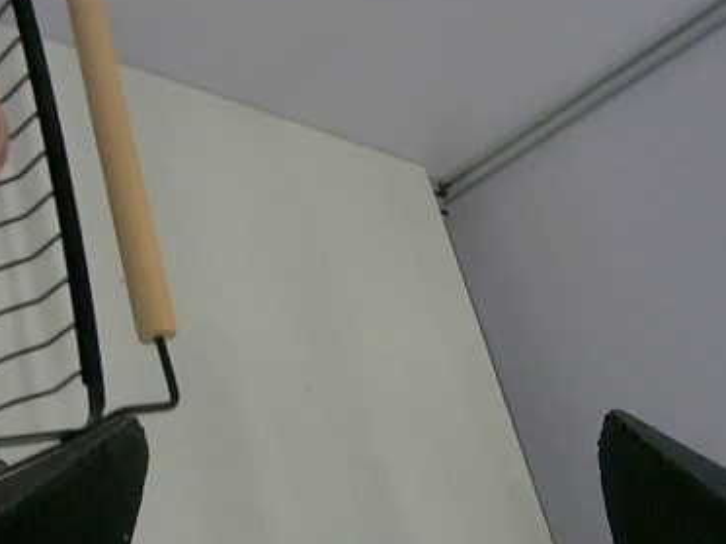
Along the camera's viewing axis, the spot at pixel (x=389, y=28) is 77.4 centimetres out.
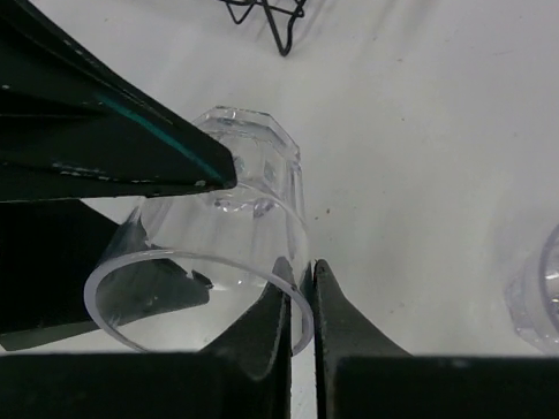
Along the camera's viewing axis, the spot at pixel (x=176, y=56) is 39.3 centimetres out.
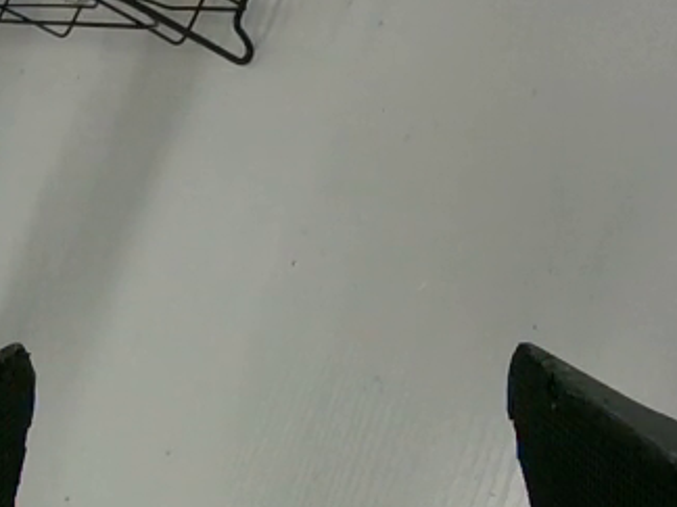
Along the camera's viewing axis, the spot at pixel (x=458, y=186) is 38.3 centimetres out.
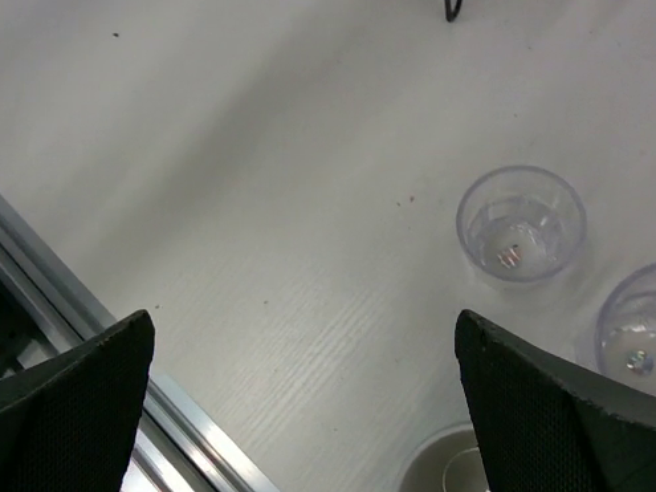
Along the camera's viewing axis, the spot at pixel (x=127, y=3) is 47.9 centimetres out.
